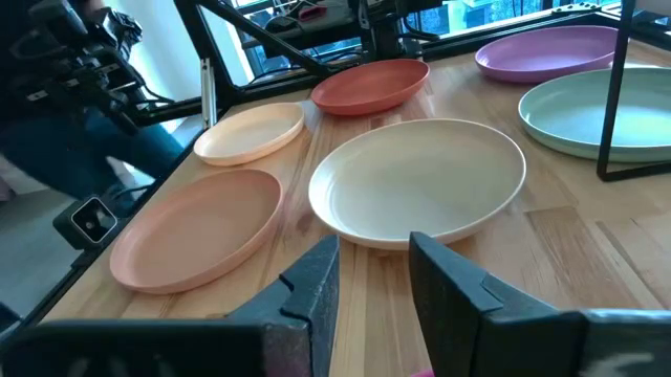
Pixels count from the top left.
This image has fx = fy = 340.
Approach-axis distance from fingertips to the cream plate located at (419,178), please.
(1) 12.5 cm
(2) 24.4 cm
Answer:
2
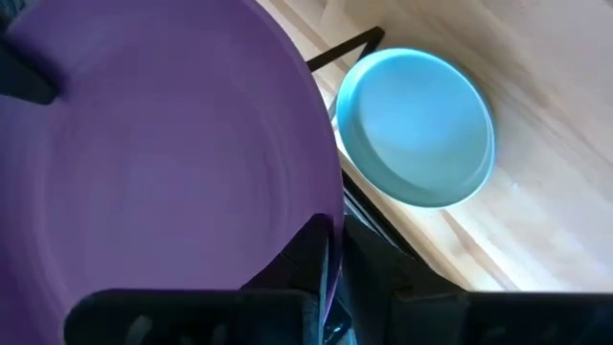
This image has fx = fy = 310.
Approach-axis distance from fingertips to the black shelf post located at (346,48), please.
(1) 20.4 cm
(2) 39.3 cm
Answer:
1
